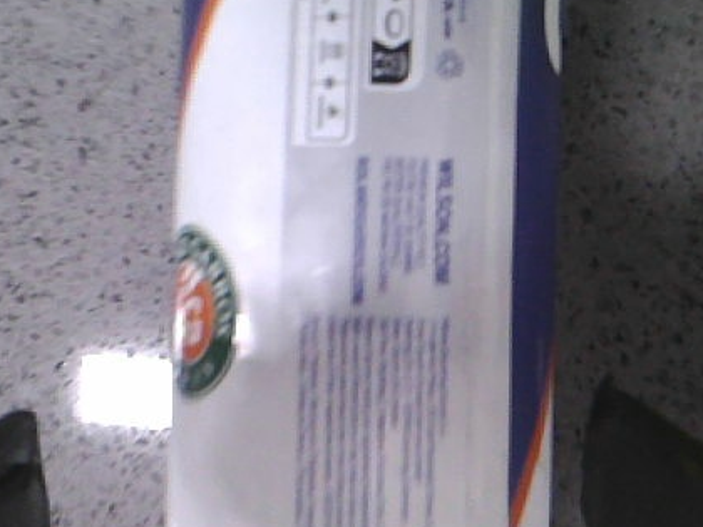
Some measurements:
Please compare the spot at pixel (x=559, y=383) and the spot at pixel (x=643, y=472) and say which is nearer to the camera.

spot at pixel (x=643, y=472)

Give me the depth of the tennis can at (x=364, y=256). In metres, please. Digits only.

0.110

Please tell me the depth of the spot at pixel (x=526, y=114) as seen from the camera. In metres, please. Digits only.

0.115

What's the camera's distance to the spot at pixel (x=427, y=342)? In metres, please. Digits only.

0.112

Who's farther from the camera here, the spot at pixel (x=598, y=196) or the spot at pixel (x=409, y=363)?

spot at pixel (x=598, y=196)

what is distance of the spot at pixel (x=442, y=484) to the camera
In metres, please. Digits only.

0.115

